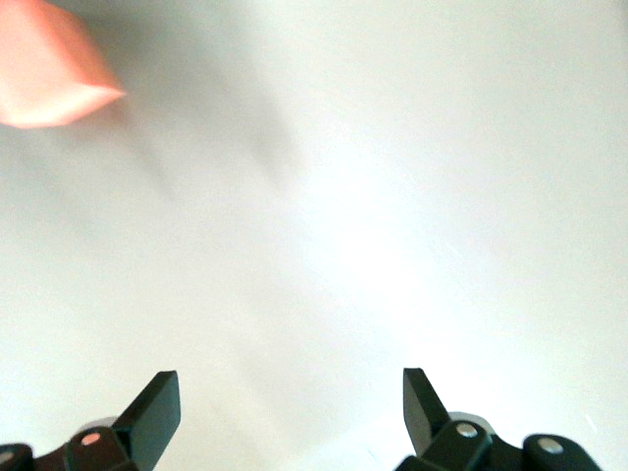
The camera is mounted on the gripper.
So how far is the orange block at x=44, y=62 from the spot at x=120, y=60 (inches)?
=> Approximately 2.8 inches.
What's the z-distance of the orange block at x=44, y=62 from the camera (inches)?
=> Approximately 9.5 inches.
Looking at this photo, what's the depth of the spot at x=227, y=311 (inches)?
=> Approximately 15.3 inches.
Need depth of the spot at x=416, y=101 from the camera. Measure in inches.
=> Approximately 13.2 inches.
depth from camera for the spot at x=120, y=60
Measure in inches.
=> Approximately 11.9 inches.
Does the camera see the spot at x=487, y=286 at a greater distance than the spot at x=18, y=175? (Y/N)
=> Y.
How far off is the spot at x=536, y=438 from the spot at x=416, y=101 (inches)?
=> Approximately 11.6 inches.
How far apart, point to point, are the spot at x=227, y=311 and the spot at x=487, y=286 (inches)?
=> Approximately 10.8 inches.
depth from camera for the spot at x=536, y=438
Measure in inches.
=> Approximately 3.9 inches.
